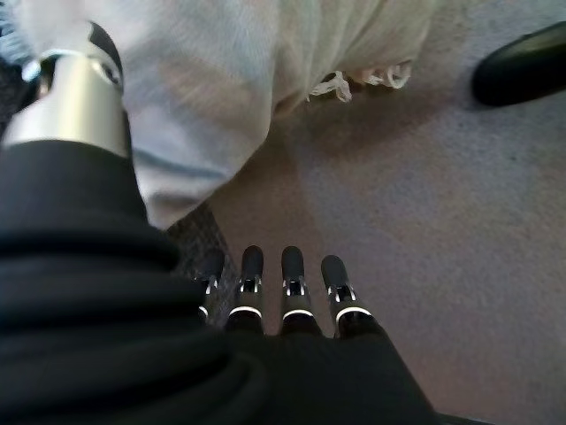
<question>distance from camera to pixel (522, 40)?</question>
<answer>31.9 centimeters, roughly.</answer>
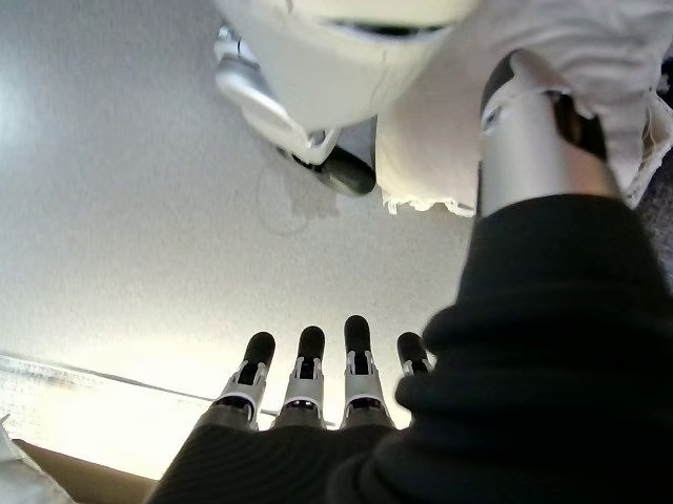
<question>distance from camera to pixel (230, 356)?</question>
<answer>63.5 centimeters, roughly.</answer>
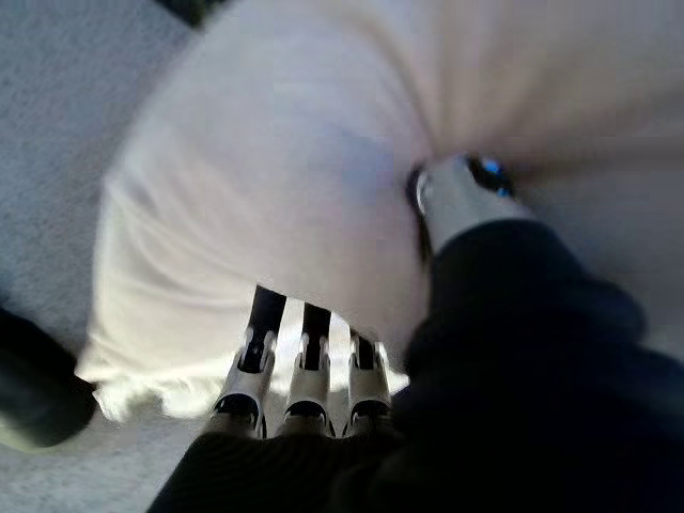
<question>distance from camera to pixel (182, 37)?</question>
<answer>38.7 centimeters, roughly.</answer>
